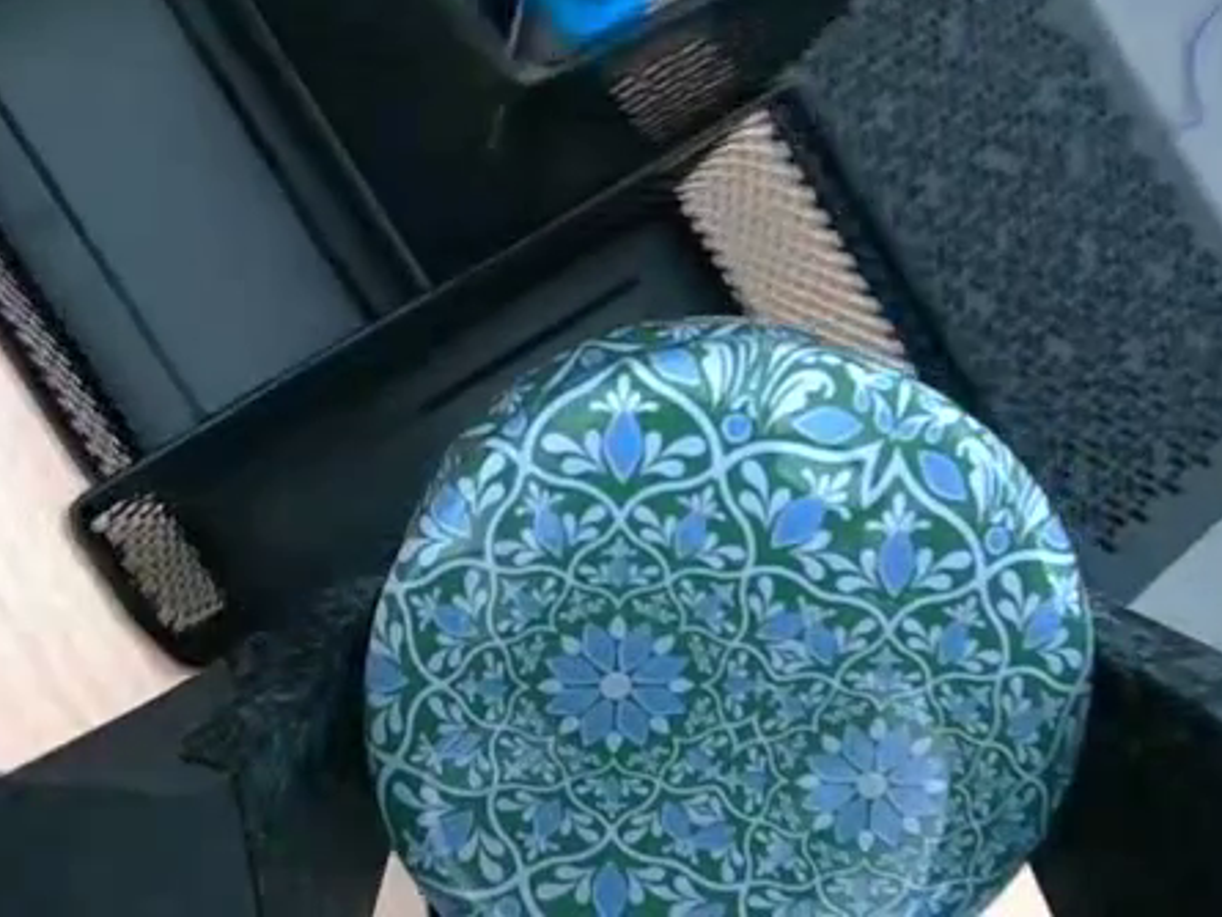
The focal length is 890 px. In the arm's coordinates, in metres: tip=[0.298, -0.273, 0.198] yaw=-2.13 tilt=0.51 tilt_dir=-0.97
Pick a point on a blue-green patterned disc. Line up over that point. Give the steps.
Blue-green patterned disc: at (731, 624)
Where the gripper would land: (684, 577)
Offset right in the image ≈ -0.008 m (as if seen from straight overhead; perspective puts the point's pixel right of the landing spot)
Offset up in the image ≈ 0.000 m
Image right, in the arm's axes = (cos(yaw), sin(yaw)) = (cos(-2.13), sin(-2.13)) = (-0.531, -0.848)
Image up, in the arm's axes = (-sin(yaw), cos(yaw)) = (0.848, -0.531)
Move = offset right × image right + offset up × image up = -0.008 × (-0.531, -0.848) + 0.000 × (0.848, -0.531) = (0.004, 0.007) m
New position = tip + move = (0.298, -0.273) + (0.004, 0.007) = (0.302, -0.266) m
Length of the move = √(0.004² + 0.007²) = 0.008 m
Lined up to begin with (within 0.02 m)? 0.008 < 0.02, so yes
